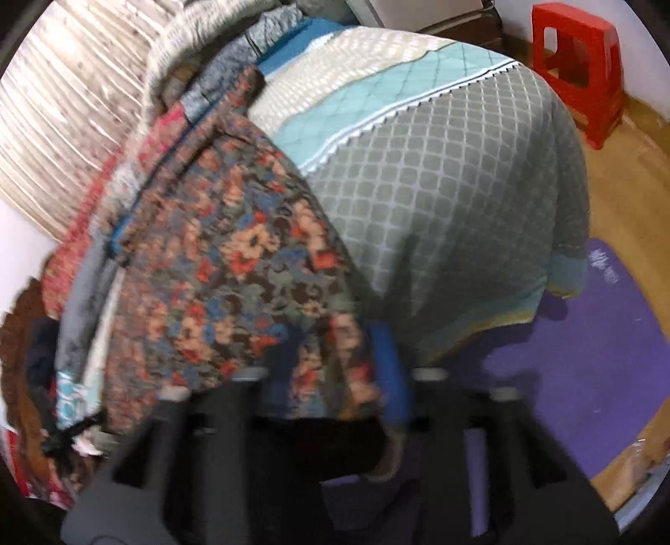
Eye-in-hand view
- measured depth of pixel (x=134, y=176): 68 cm
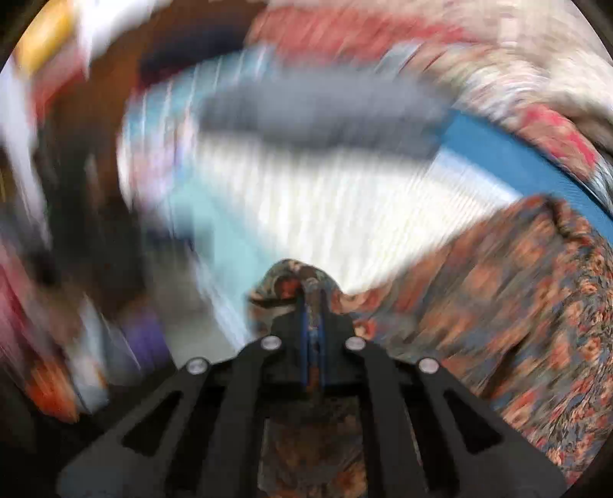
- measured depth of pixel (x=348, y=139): 36 cm
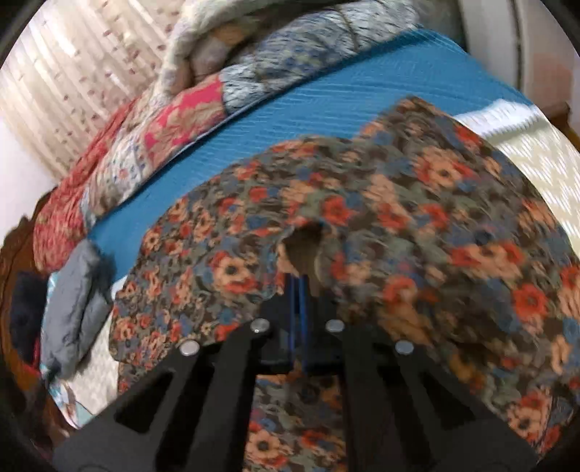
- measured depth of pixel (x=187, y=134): 43 cm
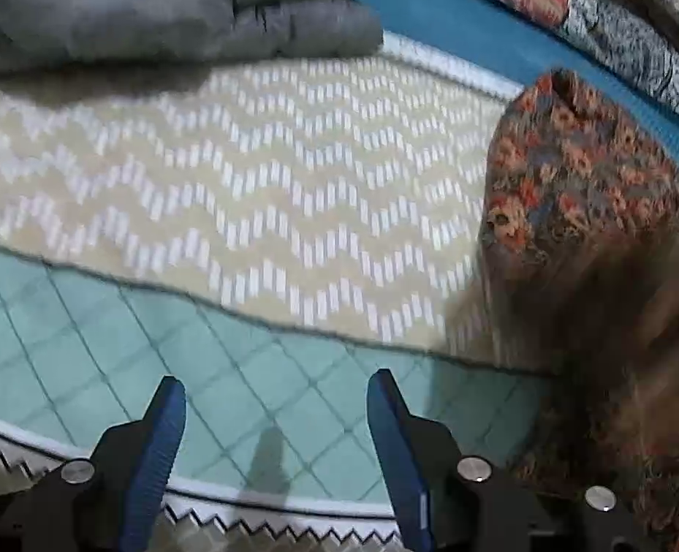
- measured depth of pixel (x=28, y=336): 15 cm
